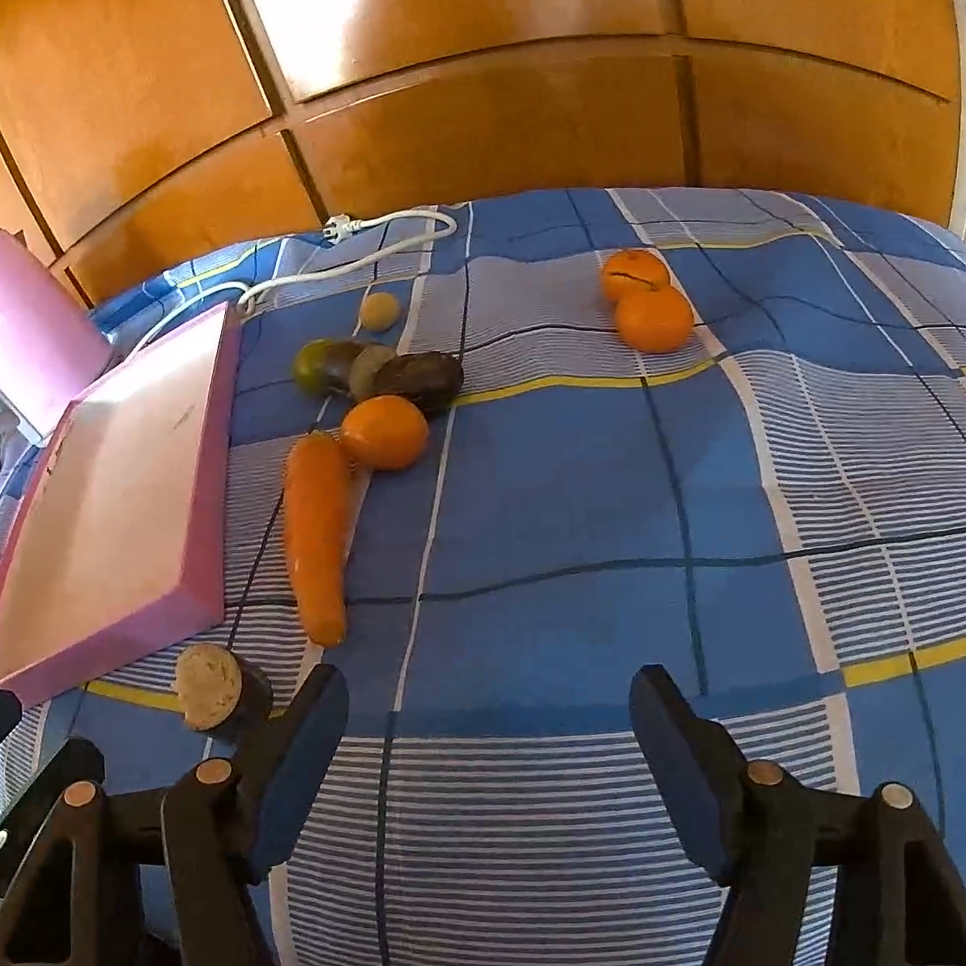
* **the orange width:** 4.0 centimeters
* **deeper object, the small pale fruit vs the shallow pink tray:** the small pale fruit
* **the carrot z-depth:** 17.9 centimeters
